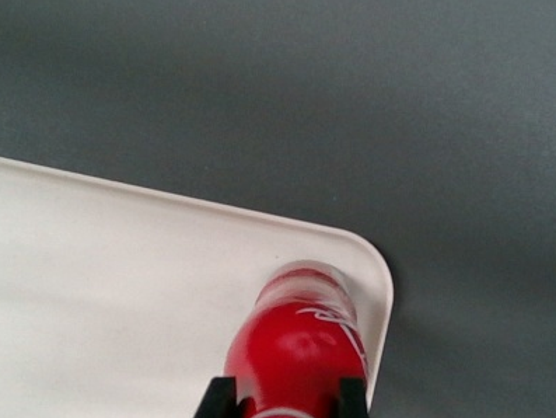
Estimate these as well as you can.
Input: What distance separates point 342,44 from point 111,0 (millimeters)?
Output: 135 mm
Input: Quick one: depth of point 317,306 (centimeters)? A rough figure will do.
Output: Close to 19 cm.
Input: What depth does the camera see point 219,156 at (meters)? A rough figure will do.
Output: Close to 0.31 m.
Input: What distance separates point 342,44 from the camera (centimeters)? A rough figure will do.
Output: Point 342,44 sits about 31 cm away.
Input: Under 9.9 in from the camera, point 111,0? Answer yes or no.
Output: no
